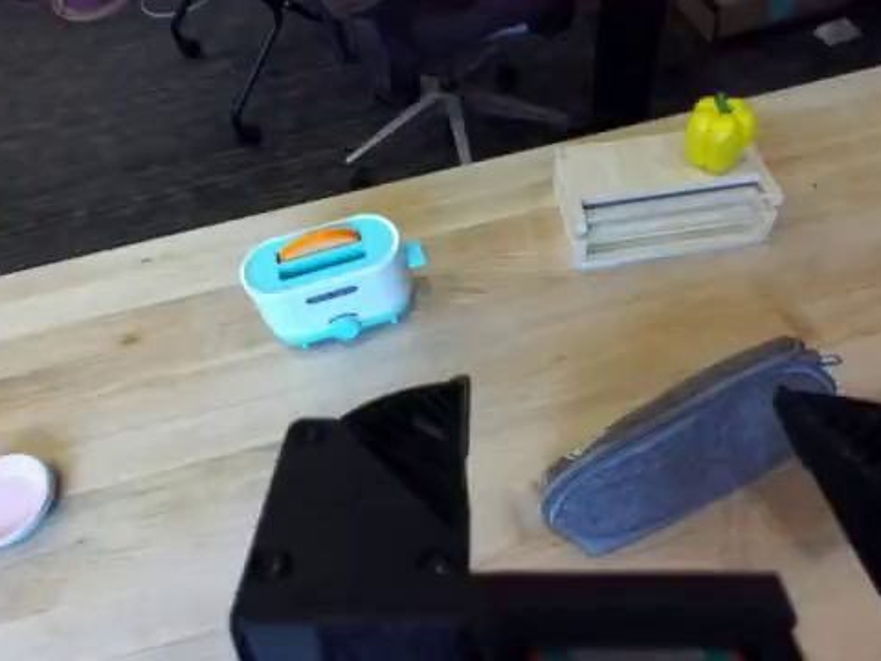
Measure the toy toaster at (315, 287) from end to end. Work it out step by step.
Physical size ≈ 14.4 cm
Opposite edges: (256, 304), (422, 258)
Size in pixels = √((422 - 256)² + (304 - 258)²) = 172 px
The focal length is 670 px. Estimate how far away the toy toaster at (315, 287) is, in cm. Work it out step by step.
Distance = focal length × physical size / size in pixels = 670 × 14.4 / 172 = 56.1 cm
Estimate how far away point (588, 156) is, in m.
0.642
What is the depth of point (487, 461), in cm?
55.0
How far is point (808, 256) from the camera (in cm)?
62.4
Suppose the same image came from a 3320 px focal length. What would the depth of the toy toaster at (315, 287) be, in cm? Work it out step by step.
Distance = focal length × physical size / size in pixels = 3320 × 14.4 / 172 = 278.0 cm
